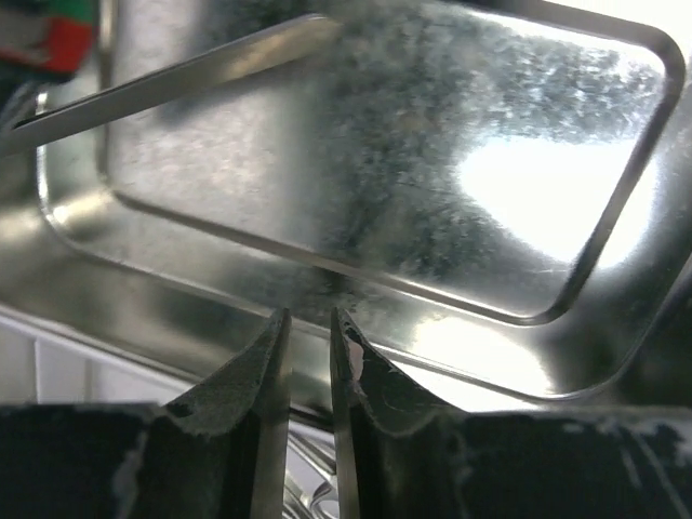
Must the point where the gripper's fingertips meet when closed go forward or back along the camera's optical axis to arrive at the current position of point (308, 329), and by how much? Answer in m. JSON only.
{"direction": "forward", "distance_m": 0.032}

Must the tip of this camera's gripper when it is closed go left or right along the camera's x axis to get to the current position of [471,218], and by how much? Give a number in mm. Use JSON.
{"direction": "right", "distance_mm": 54}

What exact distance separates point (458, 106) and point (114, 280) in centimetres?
13.9

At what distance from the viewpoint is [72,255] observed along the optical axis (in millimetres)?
178

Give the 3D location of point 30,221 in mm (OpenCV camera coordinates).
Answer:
(-120, -15, 169)

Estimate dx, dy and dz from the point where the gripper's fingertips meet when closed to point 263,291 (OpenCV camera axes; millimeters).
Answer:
(-21, -7, 33)

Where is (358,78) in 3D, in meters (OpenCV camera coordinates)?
(0.004, -0.058, 0.150)

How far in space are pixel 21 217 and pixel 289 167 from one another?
10.2 cm

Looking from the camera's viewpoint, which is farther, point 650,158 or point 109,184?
point 109,184

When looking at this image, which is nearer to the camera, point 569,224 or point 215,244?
point 569,224

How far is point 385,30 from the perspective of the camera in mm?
144

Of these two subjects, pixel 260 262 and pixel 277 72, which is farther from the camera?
pixel 260 262

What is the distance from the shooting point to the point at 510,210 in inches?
6.18

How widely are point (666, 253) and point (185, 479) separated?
16.3 cm

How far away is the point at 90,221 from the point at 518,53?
0.165 meters

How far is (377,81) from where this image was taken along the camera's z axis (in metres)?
0.149

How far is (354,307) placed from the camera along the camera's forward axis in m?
0.178

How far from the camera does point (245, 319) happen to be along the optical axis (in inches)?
6.86

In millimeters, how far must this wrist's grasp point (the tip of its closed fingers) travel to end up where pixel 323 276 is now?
30

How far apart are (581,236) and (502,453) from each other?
0.141 metres

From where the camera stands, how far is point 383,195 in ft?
0.531

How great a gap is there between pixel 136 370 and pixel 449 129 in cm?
12.5

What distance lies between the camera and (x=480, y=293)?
168 mm

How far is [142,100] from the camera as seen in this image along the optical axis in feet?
0.517

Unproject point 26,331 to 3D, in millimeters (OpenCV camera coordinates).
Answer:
(-106, 24, 147)
